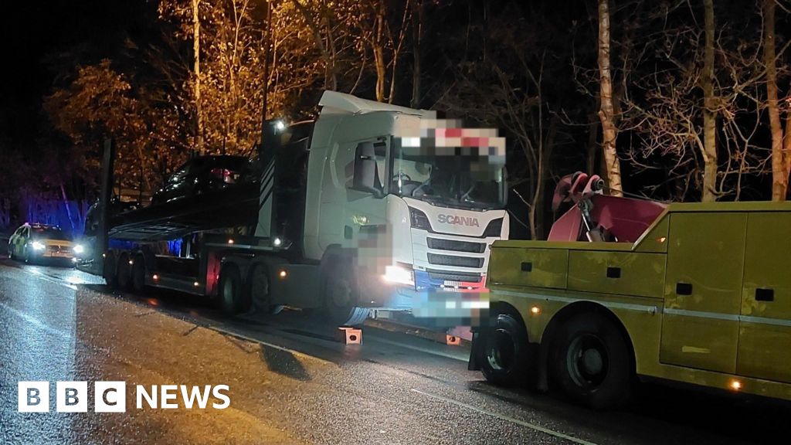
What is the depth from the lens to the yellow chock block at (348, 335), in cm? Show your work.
Opposite edges: (337, 329), (362, 329)
True size parallel to the image plane: about 36.1 cm
Size in pixels = 362 - 337 = 25 px
Focal length: about 750 px
Depth = focal length * true size / size in pixels = 750 * 36.1 / 25 = 1083.0 cm
